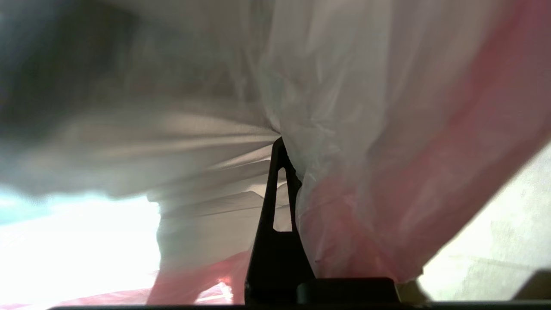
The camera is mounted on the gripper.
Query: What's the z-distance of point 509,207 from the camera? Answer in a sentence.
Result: The estimated depth of point 509,207 from the camera is 34.8cm.
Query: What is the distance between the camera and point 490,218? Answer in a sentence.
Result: From the viewpoint of this photo, point 490,218 is 35.8cm away.
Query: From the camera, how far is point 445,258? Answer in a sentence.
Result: From the look of it, point 445,258 is 40.0cm from the camera.
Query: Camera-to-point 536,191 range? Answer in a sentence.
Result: The camera is separated from point 536,191 by 33.6cm.
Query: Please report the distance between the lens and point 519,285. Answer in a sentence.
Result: Point 519,285 sits 40.4cm from the camera.
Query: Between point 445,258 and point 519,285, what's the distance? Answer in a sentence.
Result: The direct distance between point 445,258 and point 519,285 works out to 11.8cm.
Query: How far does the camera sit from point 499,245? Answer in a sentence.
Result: Looking through the camera, point 499,245 is about 37.5cm away.
